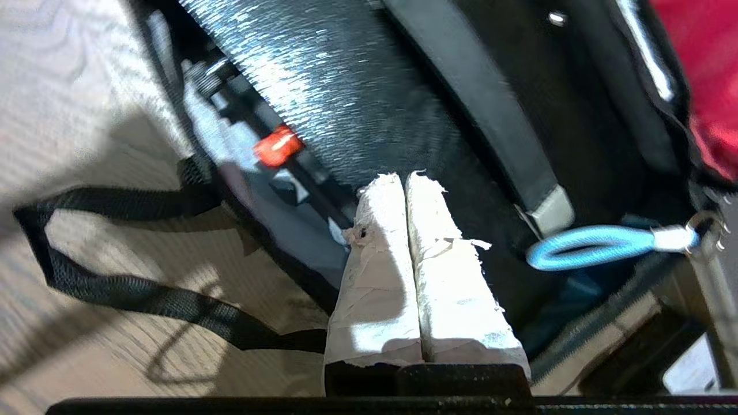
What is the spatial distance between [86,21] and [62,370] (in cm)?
25.3

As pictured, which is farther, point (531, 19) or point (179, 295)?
point (179, 295)

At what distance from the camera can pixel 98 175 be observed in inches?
10.37

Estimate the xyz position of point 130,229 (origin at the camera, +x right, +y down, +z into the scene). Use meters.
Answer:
(-0.179, 0.015, 0.272)

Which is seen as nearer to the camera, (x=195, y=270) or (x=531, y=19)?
(x=531, y=19)

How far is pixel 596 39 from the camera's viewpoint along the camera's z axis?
0.218 meters

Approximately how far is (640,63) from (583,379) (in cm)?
38.6

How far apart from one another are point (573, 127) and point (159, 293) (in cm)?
31.6

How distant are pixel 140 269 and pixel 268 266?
0.309ft

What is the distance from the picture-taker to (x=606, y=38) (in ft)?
0.707

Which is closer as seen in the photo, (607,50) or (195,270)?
(607,50)

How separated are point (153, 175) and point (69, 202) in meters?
0.057

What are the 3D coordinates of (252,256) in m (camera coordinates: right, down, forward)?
(-0.098, 0.038, 0.302)

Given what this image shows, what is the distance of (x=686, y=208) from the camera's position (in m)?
0.233

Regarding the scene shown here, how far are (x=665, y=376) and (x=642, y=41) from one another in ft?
1.242

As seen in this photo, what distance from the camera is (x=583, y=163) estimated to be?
0.237 meters

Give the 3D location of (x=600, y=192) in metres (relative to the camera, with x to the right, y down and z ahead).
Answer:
(0.151, -0.011, 0.243)

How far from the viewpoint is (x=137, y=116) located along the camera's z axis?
0.267 meters

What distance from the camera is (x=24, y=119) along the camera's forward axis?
24.7 cm

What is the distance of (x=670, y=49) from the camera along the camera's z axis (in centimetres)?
21.6

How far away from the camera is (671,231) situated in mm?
219
